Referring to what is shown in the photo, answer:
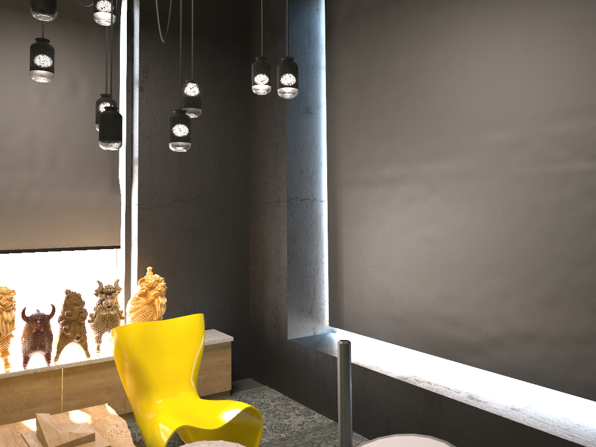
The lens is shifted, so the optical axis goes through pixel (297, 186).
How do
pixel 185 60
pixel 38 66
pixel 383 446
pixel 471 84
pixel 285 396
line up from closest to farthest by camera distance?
1. pixel 383 446
2. pixel 38 66
3. pixel 471 84
4. pixel 285 396
5. pixel 185 60

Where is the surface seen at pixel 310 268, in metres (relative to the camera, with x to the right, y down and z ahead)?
(0.11, 0.75, 4.67)

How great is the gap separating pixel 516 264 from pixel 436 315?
0.77 meters

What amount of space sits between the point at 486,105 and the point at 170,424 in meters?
2.75

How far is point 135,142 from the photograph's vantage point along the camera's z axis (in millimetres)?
4594

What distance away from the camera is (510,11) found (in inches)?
128

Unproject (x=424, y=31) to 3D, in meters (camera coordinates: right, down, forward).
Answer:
(0.94, -1.16, 3.84)

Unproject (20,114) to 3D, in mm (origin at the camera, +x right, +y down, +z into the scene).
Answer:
(-2277, -590, 4226)

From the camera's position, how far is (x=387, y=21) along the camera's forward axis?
4.17 m

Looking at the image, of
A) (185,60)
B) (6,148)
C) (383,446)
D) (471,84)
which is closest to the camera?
(383,446)

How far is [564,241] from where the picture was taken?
293cm

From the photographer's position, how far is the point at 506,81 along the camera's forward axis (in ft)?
10.7

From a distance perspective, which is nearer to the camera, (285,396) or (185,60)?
(285,396)

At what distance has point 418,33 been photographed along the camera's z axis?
388 cm

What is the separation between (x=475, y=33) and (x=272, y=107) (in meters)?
1.98

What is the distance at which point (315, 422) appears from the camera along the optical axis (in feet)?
12.8

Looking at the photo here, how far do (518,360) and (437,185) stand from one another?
1.25 meters

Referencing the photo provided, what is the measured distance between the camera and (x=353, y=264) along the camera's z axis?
14.6 feet

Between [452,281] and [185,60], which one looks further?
[185,60]

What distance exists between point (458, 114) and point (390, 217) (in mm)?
987

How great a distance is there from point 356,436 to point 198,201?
242 cm

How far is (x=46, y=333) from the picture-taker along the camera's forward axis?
3.65 metres

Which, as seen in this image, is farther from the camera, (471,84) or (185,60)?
(185,60)
